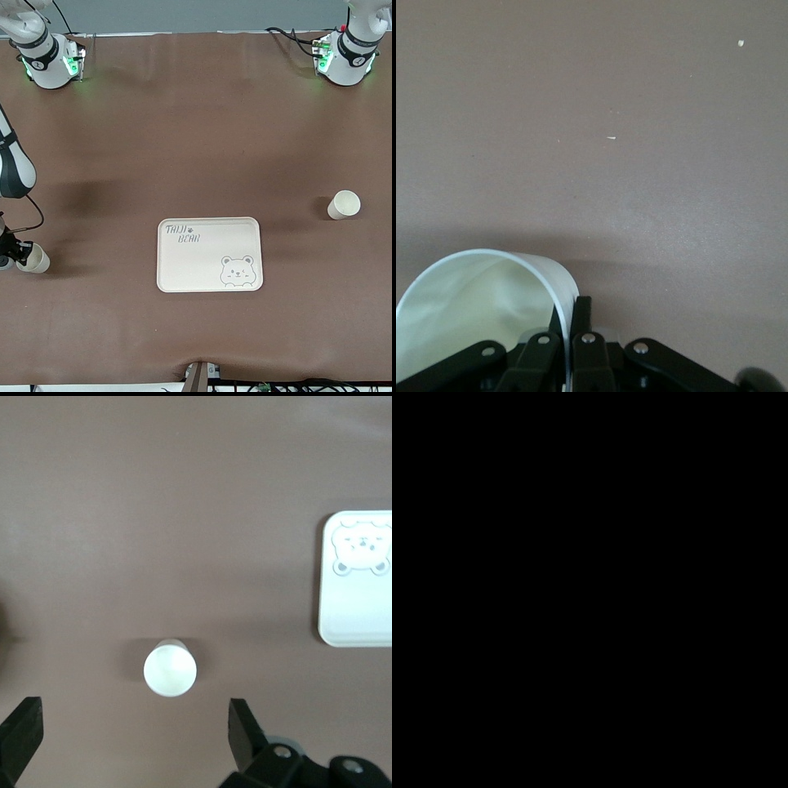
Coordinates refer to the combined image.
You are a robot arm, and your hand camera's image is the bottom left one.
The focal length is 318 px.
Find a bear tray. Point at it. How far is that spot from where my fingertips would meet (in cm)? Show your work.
Where the fingertips would meet: pixel (135, 715), depth: about 16.4 cm
Bear tray: pixel (370, 580), depth: about 51.9 cm
Ahead = object depth - fingertip depth = 51.9 - 16.4 = 35.5 cm
Right of the fingertips: about 36.6 cm
Down from the fingertips: about -8.8 cm
Total distance = sqrt(ahead^2 + right^2 + down^2) = sqrt(35.5^2 + 36.6^2 + (-8.8)^2) = 51.7 cm
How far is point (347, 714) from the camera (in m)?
0.55
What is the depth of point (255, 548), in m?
0.52
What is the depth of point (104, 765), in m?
0.57
